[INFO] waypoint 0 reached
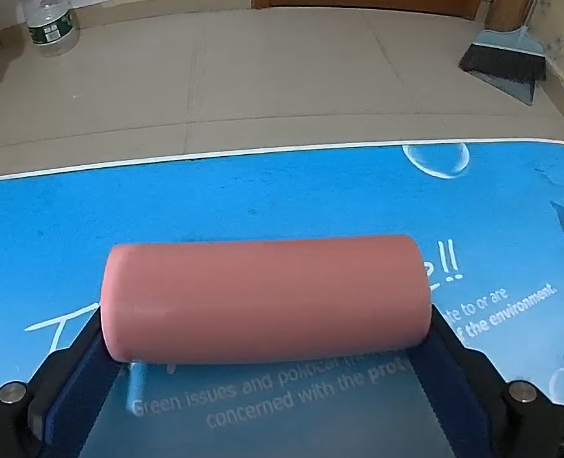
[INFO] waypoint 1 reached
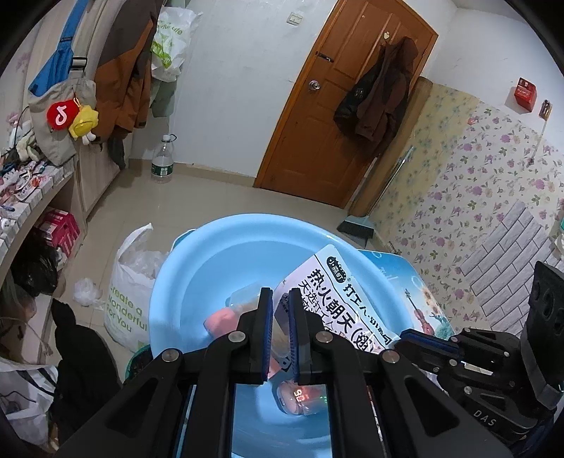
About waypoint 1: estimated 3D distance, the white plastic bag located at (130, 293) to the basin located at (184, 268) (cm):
44.7
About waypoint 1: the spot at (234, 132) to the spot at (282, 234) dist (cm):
134.0
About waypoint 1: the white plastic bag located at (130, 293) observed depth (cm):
46.0
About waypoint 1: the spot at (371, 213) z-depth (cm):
179.6
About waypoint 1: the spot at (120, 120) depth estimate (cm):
57.8
